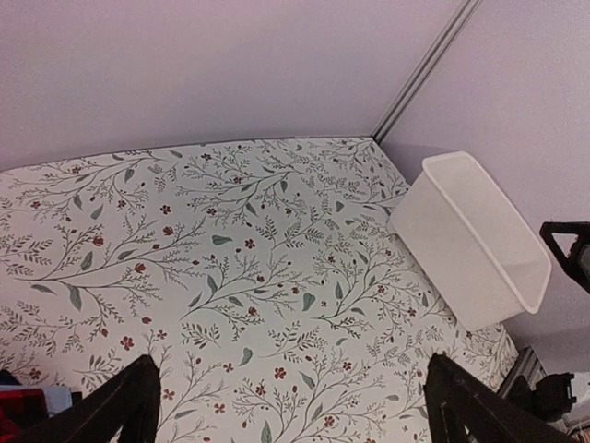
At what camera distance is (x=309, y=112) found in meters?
0.678

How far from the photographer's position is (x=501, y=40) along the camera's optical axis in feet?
1.778

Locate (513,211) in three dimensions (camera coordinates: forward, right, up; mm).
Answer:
(593, 503, 12)

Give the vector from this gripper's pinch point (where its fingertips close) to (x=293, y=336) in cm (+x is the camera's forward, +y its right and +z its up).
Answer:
(32.4, 0.2, -11.4)

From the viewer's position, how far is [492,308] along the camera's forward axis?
0.463 metres

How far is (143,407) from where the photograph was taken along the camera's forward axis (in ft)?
0.262

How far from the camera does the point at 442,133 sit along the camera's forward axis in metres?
0.738

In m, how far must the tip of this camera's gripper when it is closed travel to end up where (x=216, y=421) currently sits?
0.301

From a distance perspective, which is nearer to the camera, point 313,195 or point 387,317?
point 387,317

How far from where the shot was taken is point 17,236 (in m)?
0.328

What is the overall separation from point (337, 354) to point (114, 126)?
1.660 feet

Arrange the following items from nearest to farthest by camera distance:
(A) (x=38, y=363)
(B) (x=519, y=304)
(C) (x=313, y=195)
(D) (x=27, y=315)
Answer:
(A) (x=38, y=363) < (D) (x=27, y=315) < (B) (x=519, y=304) < (C) (x=313, y=195)

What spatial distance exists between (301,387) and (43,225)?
42.8 cm

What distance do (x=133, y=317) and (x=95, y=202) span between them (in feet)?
0.624

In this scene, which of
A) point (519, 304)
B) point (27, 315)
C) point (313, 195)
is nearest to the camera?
point (27, 315)

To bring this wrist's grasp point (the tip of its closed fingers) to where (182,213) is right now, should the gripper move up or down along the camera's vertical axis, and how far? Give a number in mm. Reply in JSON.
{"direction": "up", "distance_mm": 57}

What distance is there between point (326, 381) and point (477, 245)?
31.8cm

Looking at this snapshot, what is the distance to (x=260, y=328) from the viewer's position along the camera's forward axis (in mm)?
408

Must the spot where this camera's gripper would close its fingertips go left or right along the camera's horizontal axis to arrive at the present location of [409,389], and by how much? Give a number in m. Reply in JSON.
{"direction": "right", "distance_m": 0.187}

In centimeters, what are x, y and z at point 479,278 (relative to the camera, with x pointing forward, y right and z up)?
(46.7, 32.2, -10.4)

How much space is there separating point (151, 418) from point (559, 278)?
0.799m

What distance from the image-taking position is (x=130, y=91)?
422 millimetres

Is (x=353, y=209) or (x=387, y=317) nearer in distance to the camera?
(x=387, y=317)

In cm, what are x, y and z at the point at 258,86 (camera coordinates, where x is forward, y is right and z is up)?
(54.9, -6.2, 24.3)

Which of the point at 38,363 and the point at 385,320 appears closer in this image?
the point at 38,363

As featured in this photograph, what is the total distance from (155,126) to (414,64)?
2.073 feet

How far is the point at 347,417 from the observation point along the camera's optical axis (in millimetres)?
368
